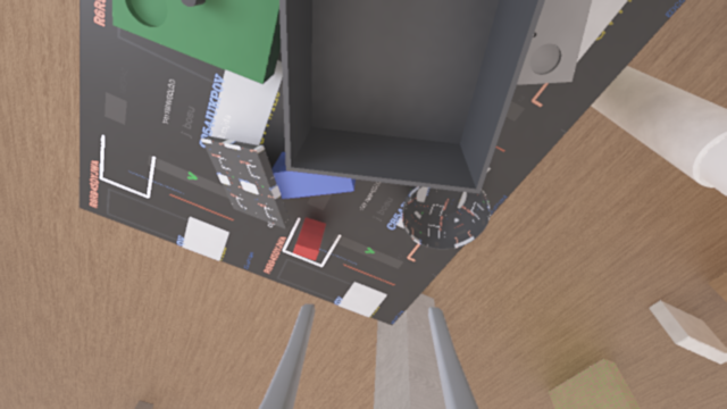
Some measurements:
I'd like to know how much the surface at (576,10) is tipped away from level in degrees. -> 0 degrees
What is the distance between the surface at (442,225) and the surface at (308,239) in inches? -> 8.3 inches
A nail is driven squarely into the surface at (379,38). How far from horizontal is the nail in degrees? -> 90 degrees
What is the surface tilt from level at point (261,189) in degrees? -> 32 degrees
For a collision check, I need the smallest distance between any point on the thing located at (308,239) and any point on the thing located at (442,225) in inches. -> 5.2 inches
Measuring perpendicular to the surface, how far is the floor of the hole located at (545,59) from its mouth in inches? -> 0.3 inches
